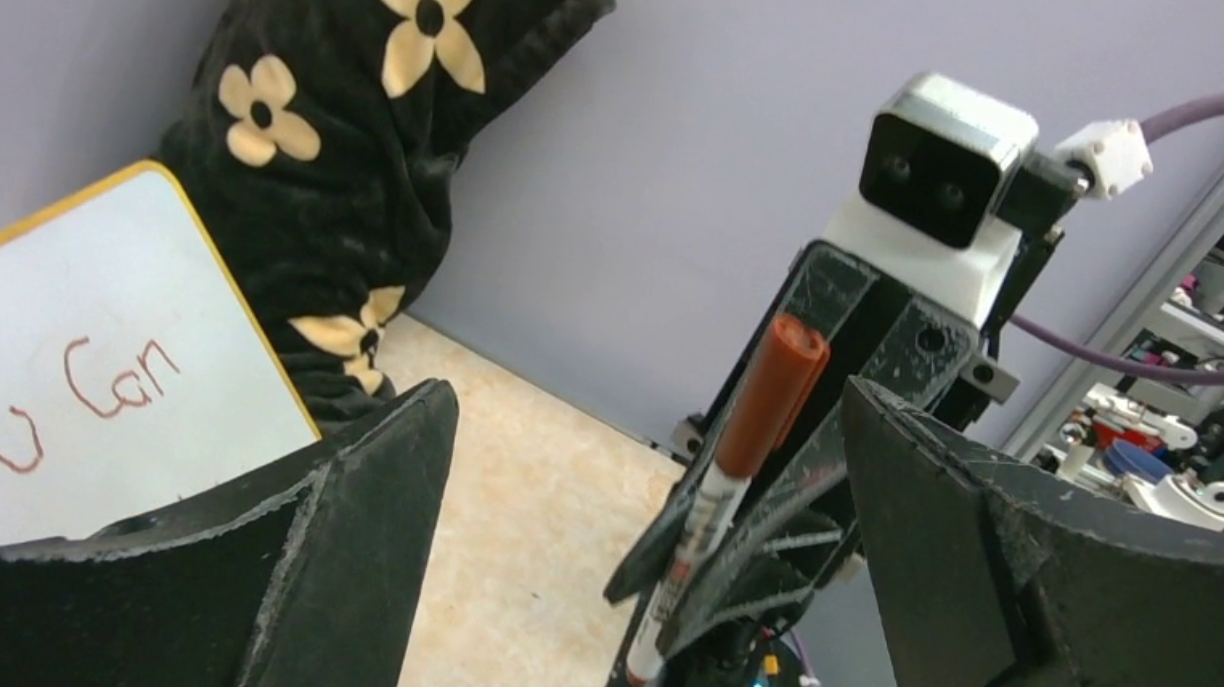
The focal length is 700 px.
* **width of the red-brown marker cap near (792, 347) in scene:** 13 mm.
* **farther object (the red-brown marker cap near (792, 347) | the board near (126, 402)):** The board.
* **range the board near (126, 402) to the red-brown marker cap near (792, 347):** 427 mm.
